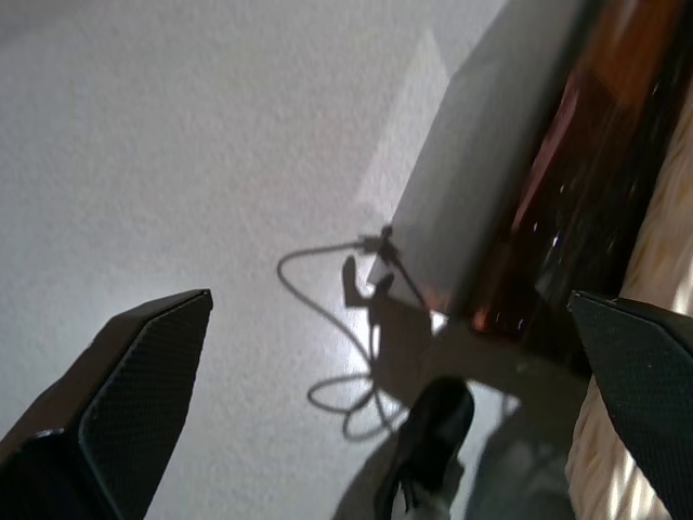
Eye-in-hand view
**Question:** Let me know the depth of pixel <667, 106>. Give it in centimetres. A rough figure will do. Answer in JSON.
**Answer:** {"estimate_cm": 16}

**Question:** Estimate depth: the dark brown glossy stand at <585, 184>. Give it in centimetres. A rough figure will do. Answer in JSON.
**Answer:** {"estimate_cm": 16}

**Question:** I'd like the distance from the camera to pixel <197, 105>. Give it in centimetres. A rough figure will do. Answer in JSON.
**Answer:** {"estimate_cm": 56}

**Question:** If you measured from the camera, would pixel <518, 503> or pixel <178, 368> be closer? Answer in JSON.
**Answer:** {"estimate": "pixel <178, 368>"}

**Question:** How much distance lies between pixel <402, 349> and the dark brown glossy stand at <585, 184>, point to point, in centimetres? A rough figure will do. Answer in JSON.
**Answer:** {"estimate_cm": 38}

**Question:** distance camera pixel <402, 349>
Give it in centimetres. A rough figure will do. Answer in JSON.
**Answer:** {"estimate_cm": 52}

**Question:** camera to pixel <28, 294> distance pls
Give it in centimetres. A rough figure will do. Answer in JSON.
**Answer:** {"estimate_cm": 58}

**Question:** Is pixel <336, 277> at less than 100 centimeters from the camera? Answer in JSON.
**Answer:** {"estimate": true}

